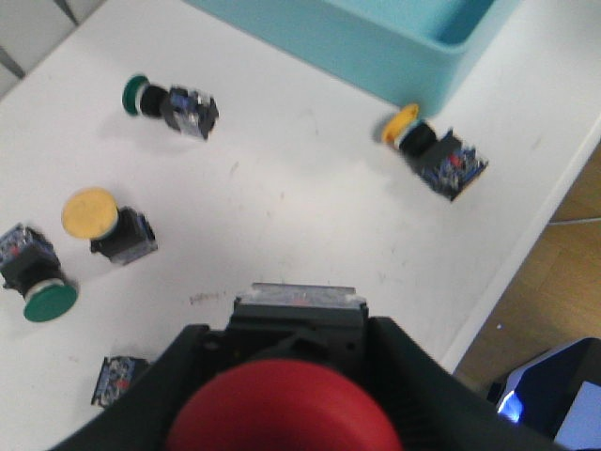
Input: Measured side to side, is the yellow button near (90,213) larger than 0.7 in?
Output: Yes
Input: For this image, determine the depth of the yellow button near (90,213). Roughly is fine.
Output: 13 in
